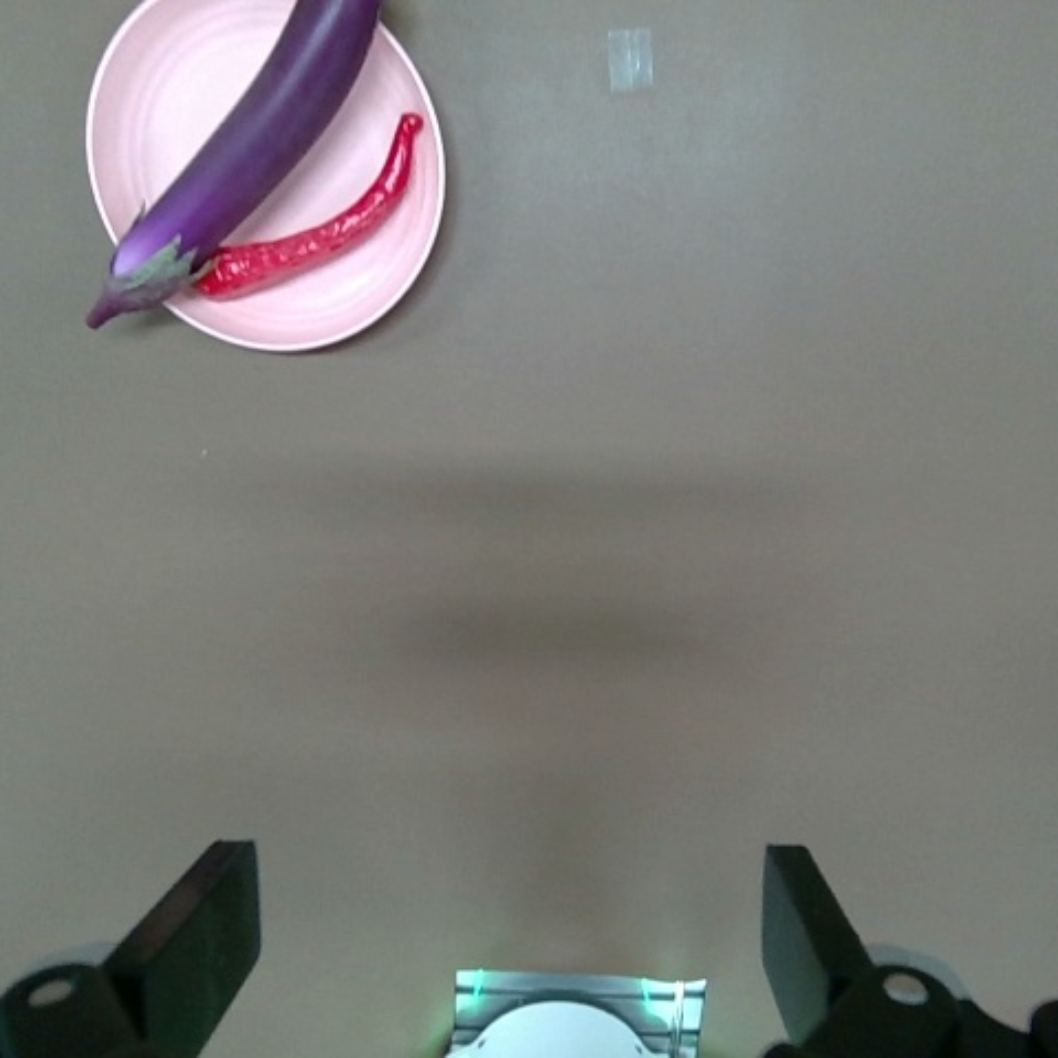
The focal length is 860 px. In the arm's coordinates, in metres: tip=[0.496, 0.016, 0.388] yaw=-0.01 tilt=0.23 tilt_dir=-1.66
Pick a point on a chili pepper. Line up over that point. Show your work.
Chili pepper: pixel (250, 265)
Spot straight below the gripper: (564, 438)
Error right in the image ≈ -0.178 m
Error up in the image ≈ 0.108 m
Image right, in the arm's axes = (cos(yaw), sin(yaw)) = (cos(-0.01), sin(-0.01)) = (1.000, -0.010)
Image up, in the arm's axes = (-sin(yaw), cos(yaw)) = (0.010, 1.000)
Move = error right * image right + error up * image up = -0.178 * (1.000, -0.010) + 0.108 * (0.010, 1.000) = (-0.177, 0.110) m
Goal = tip + move = (0.496, 0.016) + (-0.177, 0.110) = (0.319, 0.126) m
Distance to move = sqrt((-0.177)^2 + 0.110^2) = 0.208 m
Lined up before moving (within 0.02 m)? 0.208 >= 0.02, so no
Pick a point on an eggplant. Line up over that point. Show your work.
Eggplant: pixel (294, 98)
Spot straight below the gripper: (564, 438)
Error right in the image ≈ -0.136 m
Error up in the image ≈ 0.191 m
Image right, in the arm's axes = (cos(yaw), sin(yaw)) = (cos(-0.01), sin(-0.01)) = (1.000, -0.010)
Image up, in the arm's axes = (-sin(yaw), cos(yaw)) = (0.010, 1.000)
Move = error right * image right + error up * image up = -0.136 * (1.000, -0.010) + 0.191 * (0.010, 1.000) = (-0.134, 0.192) m
Goal = tip + move = (0.496, 0.016) + (-0.134, 0.192) = (0.362, 0.208) m
Distance to move = sqrt((-0.134)^2 + 0.192^2) = 0.234 m
Lined up before moving (within 0.02 m)? 0.234 >= 0.02, so no
